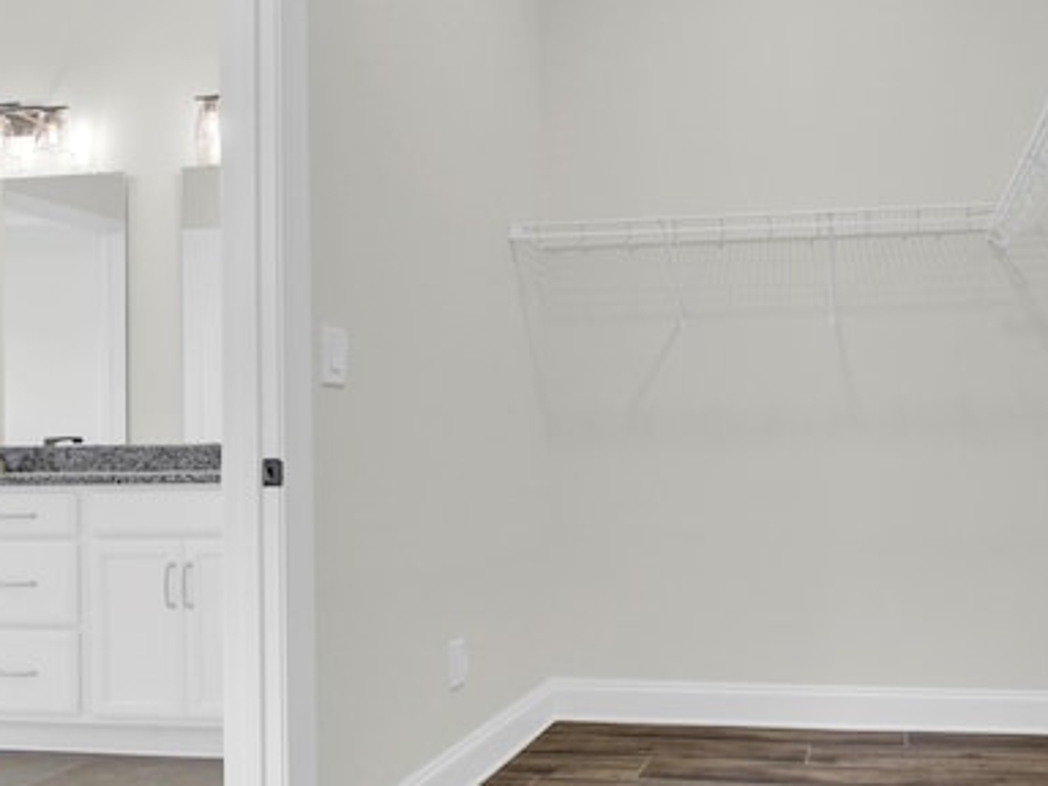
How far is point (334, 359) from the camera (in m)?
2.120
